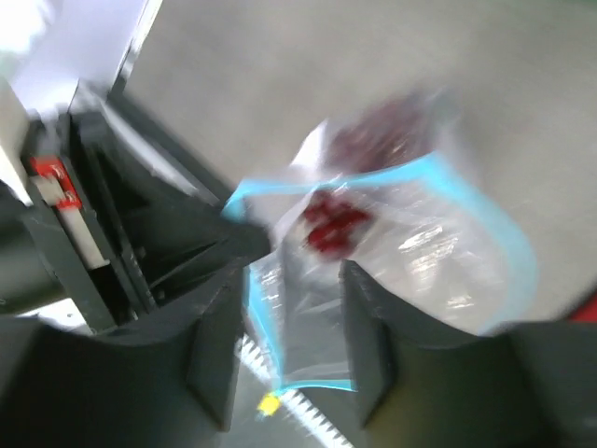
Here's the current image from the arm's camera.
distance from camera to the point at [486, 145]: 33.0 cm.
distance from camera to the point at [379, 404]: 8.4 cm.
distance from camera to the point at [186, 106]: 45.9 cm.
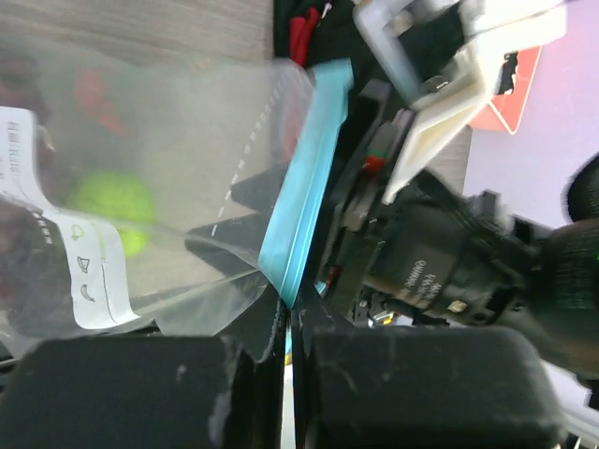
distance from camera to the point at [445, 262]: 15.2 cm.
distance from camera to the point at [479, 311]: 15.3 cm.
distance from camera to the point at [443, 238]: 15.3 cm.
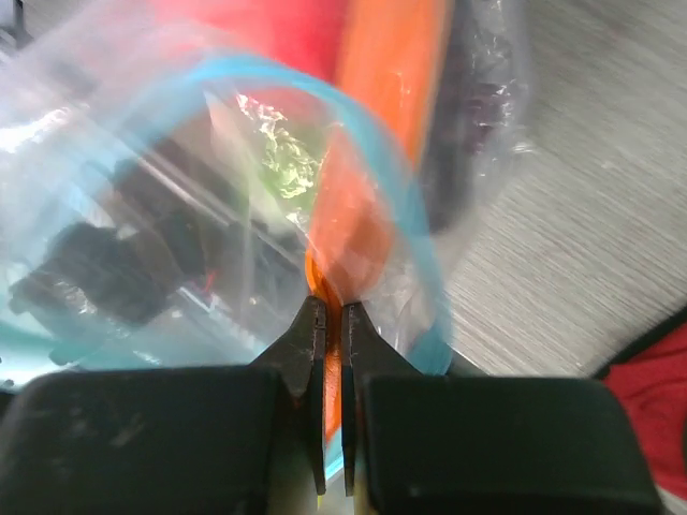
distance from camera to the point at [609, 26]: 20.7 cm.
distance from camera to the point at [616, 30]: 20.7 cm.
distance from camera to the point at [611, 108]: 22.2 cm.
